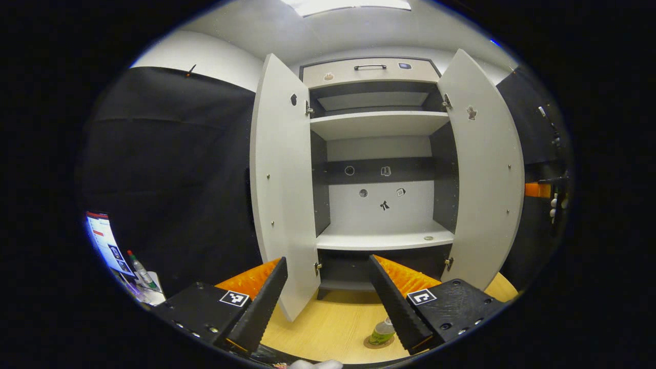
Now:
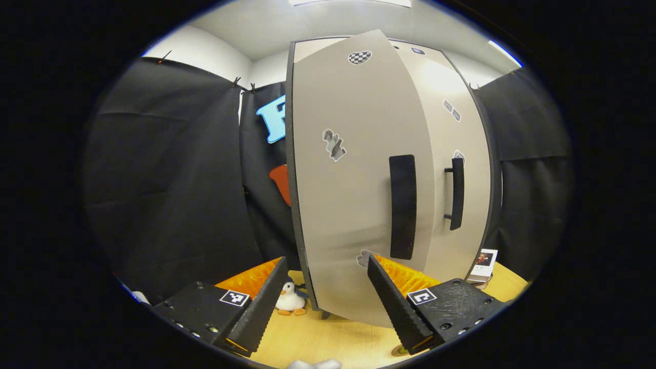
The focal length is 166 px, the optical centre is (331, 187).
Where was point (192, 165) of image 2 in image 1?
[227, 165]
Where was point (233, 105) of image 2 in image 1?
hidden
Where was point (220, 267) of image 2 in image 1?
[245, 251]
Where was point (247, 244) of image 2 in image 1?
hidden
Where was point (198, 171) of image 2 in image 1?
[231, 170]
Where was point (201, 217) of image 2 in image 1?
[232, 207]
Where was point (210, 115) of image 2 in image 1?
[242, 124]
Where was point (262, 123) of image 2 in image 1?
hidden
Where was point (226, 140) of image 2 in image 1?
hidden
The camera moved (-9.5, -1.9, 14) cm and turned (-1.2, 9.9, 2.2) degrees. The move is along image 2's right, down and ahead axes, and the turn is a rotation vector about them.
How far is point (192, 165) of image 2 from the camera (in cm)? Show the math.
In image 1: (227, 165)
Lens distortion: too large to triangulate
Estimated depth: about 58.1 cm
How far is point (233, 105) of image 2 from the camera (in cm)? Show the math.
In image 1: hidden, so can't triangulate
Estimated depth: about 80.1 cm
